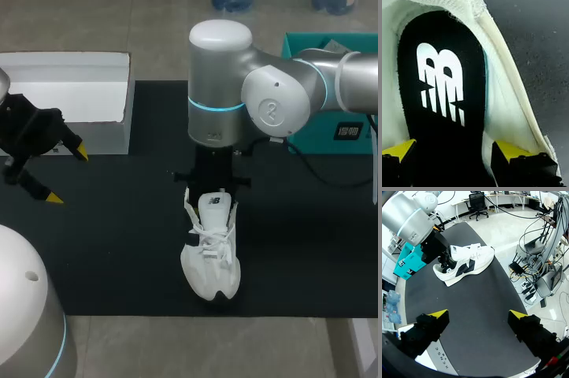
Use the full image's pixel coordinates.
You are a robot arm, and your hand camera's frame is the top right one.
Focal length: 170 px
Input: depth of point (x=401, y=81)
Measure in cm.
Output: It's roughly 10.9 centimeters from the lens.
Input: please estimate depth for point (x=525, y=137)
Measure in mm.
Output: I'd say 95 millimeters.
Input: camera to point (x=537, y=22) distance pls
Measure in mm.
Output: Depth: 146 millimeters.
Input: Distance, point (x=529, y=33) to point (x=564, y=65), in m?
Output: I get 0.053 meters.
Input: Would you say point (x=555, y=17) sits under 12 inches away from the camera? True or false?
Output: True
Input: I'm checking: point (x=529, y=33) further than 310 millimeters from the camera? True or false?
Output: False
